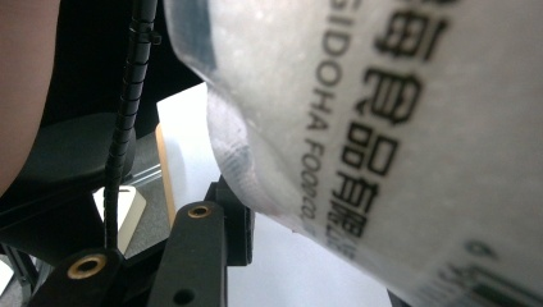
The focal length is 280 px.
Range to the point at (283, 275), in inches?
7.7
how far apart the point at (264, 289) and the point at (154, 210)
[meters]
1.092
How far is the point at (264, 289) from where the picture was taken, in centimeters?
19.3
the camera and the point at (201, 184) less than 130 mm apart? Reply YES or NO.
NO
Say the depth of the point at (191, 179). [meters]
0.277
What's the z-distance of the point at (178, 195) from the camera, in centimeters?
26.9
